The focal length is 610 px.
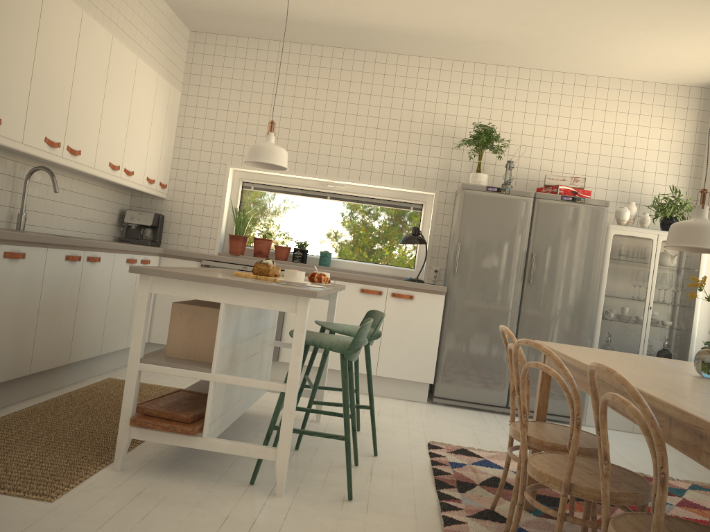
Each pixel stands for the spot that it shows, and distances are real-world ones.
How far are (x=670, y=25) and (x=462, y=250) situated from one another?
210cm

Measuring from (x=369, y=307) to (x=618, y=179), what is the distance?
95.8 inches

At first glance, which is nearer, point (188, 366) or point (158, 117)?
point (188, 366)

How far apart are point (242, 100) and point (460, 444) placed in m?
3.50

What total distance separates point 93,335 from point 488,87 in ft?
12.3

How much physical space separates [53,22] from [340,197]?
273 centimetres

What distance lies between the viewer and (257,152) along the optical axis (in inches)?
122

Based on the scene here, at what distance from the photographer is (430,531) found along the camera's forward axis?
7.86 ft

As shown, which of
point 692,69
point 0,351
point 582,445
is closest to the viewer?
point 582,445

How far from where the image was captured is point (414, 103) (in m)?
5.38

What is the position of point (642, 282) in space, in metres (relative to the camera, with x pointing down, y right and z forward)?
(0.17, 2.24, 4.78)

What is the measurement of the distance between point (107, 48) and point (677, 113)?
455 cm

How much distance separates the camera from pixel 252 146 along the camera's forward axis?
312 centimetres

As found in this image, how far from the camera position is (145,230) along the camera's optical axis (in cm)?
526

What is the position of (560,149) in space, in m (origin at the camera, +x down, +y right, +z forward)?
(-0.96, 1.77, 5.29)

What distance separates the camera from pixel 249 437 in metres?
3.31

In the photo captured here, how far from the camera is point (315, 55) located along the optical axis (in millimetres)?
5450

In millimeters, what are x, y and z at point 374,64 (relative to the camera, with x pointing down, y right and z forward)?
(-1739, 174, 5413)

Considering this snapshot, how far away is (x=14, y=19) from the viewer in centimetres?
316

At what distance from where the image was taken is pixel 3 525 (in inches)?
78.3

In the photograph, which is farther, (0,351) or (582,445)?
(0,351)

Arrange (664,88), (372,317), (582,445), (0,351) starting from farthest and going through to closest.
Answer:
(664,88)
(372,317)
(0,351)
(582,445)

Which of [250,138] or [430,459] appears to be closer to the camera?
[430,459]
